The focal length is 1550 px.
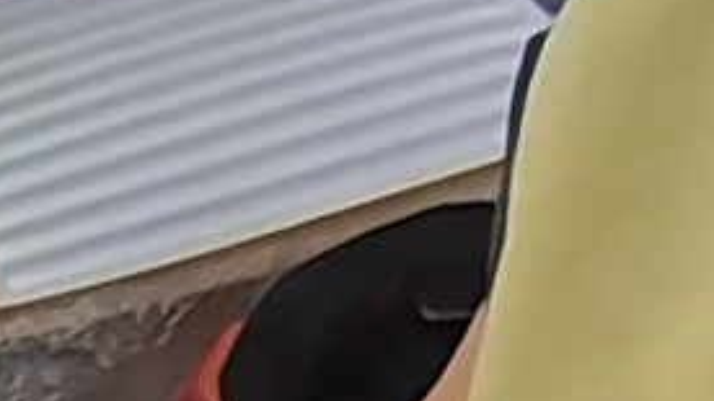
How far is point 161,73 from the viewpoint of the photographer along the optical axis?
1075 millimetres

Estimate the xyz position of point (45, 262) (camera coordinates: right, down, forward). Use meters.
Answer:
(-0.188, 0.037, 0.926)

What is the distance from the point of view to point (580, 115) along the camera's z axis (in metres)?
0.274

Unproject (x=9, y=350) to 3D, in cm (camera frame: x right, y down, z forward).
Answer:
(-20.3, 8.7, 89.0)

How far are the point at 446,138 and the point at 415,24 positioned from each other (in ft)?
0.427

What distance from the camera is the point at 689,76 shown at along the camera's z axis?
0.263m

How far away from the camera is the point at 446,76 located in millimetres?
1091

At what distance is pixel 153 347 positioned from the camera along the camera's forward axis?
91.8 centimetres

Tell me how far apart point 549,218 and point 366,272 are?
573mm

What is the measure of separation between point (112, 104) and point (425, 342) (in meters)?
0.337

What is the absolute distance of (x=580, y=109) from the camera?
273mm

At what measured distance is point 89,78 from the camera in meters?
1.070

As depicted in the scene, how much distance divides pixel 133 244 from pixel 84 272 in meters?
0.038

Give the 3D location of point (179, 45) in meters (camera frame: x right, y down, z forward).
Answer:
(-0.126, -0.110, 1.101)

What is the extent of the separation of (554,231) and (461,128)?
0.769 metres

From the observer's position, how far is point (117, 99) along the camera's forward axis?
1052 mm

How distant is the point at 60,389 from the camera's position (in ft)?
2.939
